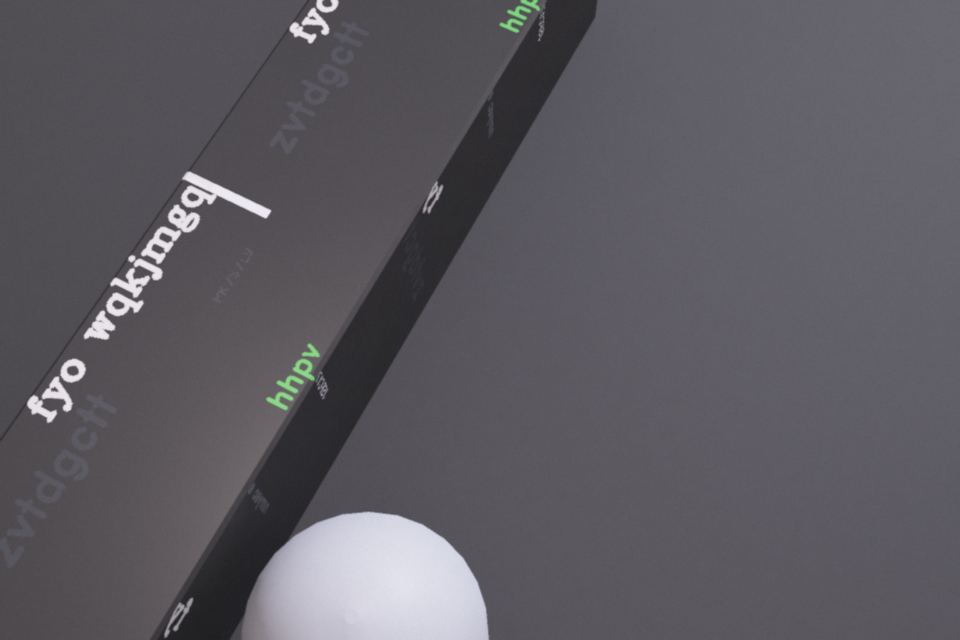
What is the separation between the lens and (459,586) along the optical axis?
0.201 m

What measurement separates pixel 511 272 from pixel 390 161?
4.7 cm

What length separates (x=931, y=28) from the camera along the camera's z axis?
11.13 inches

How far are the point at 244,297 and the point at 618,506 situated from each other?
0.279ft

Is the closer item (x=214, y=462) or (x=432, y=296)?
(x=214, y=462)

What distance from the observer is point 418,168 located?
8.77 inches

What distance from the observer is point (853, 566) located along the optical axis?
0.769 ft

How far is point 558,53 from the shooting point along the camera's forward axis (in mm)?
266

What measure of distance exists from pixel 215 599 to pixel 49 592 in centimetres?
2.9

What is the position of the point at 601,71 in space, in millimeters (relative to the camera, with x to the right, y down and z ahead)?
(28, -58, 279)

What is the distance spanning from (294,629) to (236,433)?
0.113 ft

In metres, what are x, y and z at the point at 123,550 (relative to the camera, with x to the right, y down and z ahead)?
(-0.058, 0.038, 0.196)

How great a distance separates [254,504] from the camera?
0.680 ft

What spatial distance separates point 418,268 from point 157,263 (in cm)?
5.1

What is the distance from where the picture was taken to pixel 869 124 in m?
0.273

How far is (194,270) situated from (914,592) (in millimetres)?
149

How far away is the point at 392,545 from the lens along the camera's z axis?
199mm

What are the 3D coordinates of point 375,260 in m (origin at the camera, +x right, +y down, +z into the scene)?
(-0.019, -0.011, 0.216)

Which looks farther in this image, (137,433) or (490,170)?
(490,170)

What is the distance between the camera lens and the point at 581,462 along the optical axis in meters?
0.243

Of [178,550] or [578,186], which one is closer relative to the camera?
[178,550]
